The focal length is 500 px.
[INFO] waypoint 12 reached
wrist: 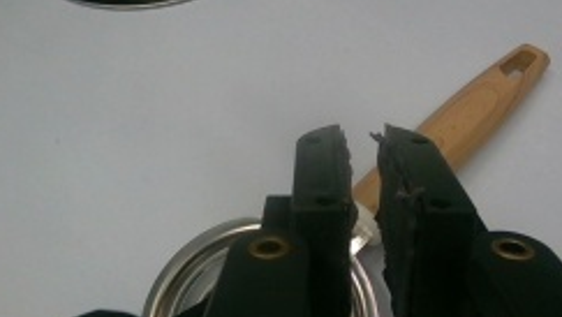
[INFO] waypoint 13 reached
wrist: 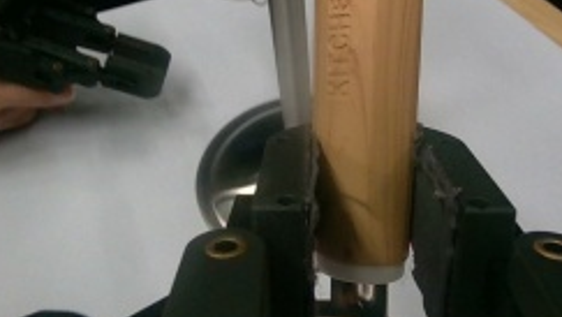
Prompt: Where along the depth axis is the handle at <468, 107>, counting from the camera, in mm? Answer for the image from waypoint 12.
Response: 192 mm

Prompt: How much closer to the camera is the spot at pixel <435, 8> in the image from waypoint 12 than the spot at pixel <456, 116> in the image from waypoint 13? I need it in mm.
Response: 117 mm

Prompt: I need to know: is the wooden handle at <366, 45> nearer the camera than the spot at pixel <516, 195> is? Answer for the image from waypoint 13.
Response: Yep

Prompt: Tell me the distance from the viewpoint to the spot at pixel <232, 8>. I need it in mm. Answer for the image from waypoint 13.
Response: 483 mm

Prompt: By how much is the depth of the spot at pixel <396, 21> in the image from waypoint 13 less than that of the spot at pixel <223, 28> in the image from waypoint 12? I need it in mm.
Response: 161 mm

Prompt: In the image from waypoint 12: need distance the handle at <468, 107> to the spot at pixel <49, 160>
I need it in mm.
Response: 172 mm

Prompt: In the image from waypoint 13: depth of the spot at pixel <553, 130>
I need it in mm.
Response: 351 mm

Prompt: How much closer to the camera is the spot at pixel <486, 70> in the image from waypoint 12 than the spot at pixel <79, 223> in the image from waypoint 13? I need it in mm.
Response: 131 mm

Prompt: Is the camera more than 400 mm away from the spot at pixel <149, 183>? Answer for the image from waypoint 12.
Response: Nope

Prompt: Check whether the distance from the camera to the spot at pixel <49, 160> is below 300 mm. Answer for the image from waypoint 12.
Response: Yep

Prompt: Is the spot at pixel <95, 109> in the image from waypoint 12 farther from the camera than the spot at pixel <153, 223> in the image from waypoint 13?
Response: Nope

